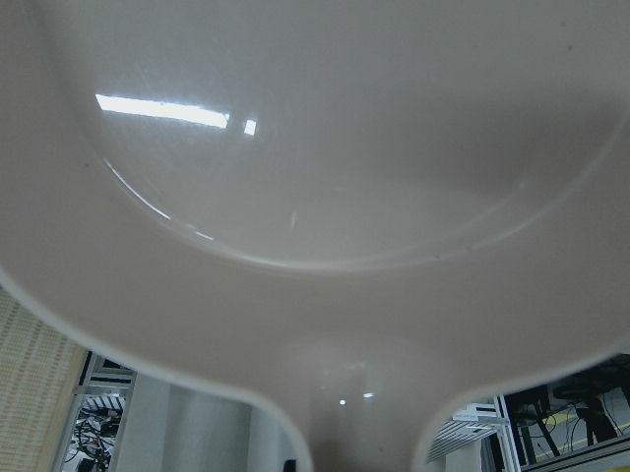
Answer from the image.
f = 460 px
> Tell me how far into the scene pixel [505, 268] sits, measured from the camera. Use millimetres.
Around 155 mm.
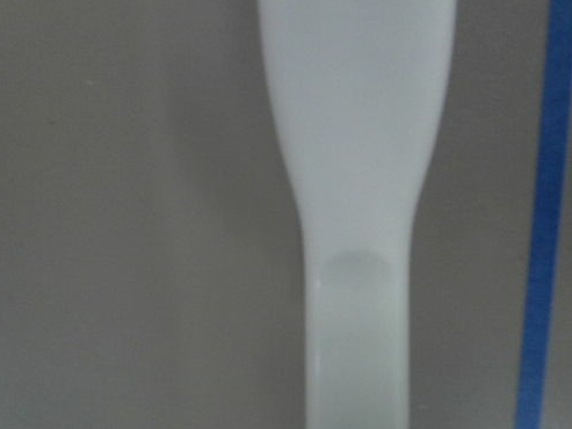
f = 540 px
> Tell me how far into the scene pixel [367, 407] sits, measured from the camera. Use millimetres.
Around 129 mm.
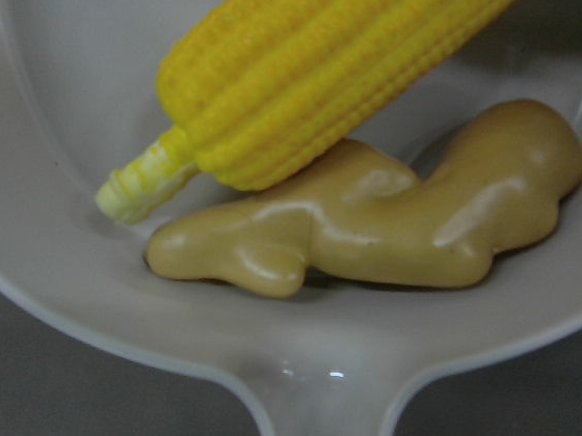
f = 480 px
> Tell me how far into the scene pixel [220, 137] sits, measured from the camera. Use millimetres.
Around 130 mm.
